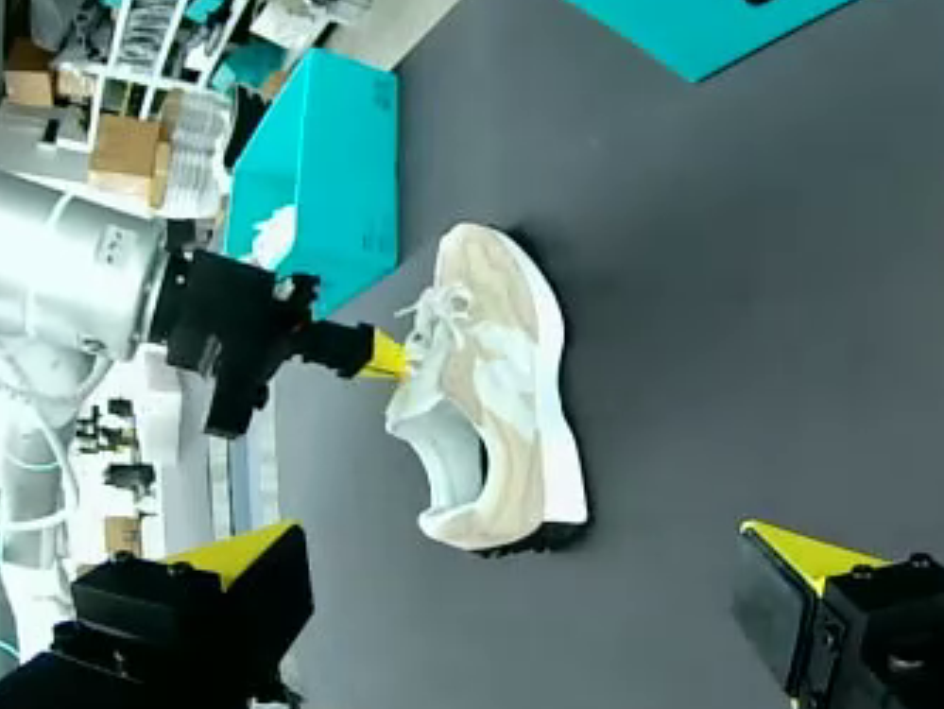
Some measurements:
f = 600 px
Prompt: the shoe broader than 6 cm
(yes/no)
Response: yes

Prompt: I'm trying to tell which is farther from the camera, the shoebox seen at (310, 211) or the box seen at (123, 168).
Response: the box

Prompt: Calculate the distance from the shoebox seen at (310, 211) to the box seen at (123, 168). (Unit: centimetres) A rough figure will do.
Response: approx. 250 cm

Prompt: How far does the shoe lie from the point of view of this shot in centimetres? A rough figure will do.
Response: approx. 43 cm

